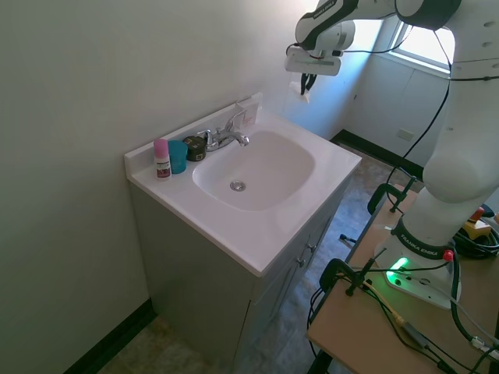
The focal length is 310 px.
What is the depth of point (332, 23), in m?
0.79
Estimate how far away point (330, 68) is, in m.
1.10
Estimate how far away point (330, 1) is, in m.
0.78
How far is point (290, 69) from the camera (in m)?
1.09
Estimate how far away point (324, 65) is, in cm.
108.8
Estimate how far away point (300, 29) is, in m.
0.89
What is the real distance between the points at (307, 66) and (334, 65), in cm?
9.8
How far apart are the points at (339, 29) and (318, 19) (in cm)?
9.8
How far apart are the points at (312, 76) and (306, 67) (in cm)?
5.1
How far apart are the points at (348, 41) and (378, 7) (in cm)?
21.3
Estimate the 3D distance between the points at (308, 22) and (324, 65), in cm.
24.8
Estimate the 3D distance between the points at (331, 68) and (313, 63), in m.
0.07
